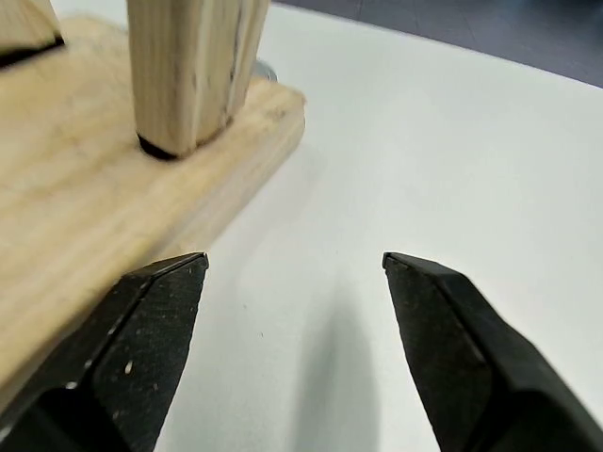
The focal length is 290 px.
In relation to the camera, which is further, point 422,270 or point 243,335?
point 243,335

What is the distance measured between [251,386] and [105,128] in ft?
0.385

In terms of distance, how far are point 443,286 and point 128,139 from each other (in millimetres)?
125

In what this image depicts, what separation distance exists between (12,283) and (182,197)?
53 millimetres

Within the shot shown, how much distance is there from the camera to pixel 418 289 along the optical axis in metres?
0.077

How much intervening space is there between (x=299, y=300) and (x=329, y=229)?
0.041m

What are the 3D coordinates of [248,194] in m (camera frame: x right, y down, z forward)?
(-0.024, -0.024, 0.140)

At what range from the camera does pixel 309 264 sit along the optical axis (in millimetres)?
127

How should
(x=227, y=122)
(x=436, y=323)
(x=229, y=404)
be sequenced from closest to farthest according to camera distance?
1. (x=436, y=323)
2. (x=229, y=404)
3. (x=227, y=122)

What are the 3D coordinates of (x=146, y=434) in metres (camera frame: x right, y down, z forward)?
(-0.033, 0.041, 0.062)

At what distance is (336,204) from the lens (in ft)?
0.489

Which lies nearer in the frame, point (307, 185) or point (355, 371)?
point (355, 371)

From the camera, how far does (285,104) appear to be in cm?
15.2

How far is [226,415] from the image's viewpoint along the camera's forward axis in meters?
0.090

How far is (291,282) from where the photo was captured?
0.396 ft

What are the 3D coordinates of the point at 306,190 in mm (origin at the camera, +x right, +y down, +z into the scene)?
(5, -28, 152)

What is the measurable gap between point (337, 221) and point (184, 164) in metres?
0.074

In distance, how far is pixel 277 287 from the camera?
119 millimetres

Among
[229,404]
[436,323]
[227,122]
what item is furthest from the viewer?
[227,122]

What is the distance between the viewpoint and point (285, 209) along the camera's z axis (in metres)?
0.143

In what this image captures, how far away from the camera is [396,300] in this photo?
98mm

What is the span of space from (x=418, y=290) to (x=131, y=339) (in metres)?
0.069
